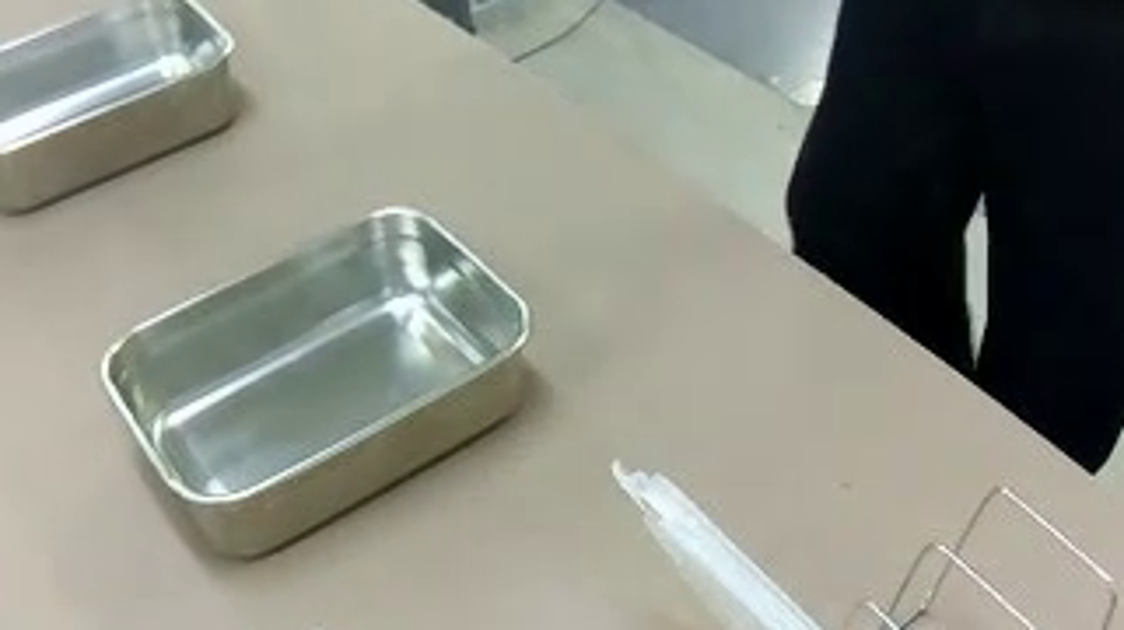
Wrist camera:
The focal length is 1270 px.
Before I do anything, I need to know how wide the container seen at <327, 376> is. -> Best guess: 19.2 centimeters.
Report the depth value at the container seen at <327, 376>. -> 64.5 centimeters, roughly.
